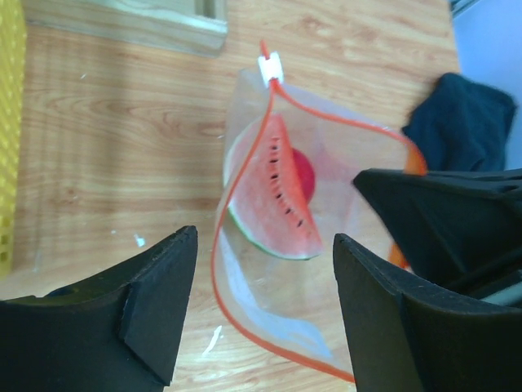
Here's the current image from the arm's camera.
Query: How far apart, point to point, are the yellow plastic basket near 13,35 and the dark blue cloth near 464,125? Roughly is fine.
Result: 60 centimetres
